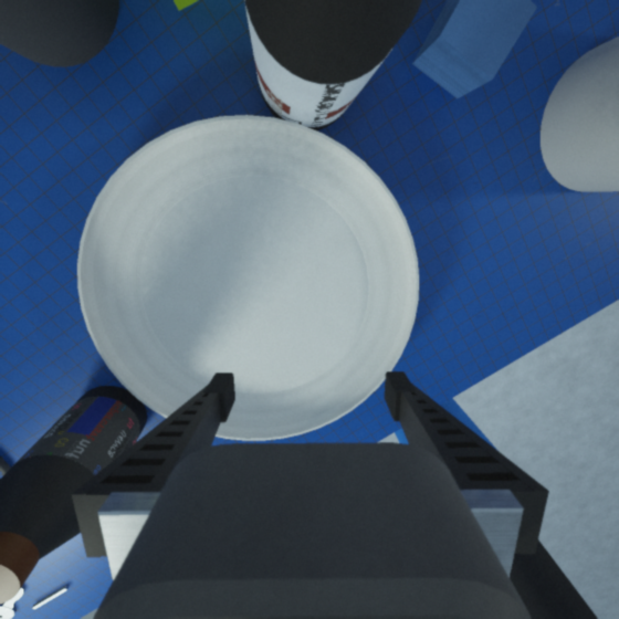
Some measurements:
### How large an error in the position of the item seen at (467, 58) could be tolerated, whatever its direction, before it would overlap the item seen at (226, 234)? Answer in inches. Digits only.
2.6

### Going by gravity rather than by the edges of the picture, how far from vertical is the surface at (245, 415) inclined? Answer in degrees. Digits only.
65

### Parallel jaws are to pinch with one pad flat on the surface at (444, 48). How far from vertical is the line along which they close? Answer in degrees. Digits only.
89

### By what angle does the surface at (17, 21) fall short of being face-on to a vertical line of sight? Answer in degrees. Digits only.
90

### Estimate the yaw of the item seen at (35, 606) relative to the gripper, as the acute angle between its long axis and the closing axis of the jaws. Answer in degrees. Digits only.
33

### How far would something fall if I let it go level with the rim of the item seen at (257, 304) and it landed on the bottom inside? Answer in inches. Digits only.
0.8

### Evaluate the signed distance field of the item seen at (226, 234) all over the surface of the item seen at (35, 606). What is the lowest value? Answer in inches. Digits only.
9.4

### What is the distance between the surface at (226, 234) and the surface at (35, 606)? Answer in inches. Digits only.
16.2

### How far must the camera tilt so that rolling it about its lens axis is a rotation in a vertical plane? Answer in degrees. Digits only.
70

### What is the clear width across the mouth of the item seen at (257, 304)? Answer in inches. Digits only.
8.6

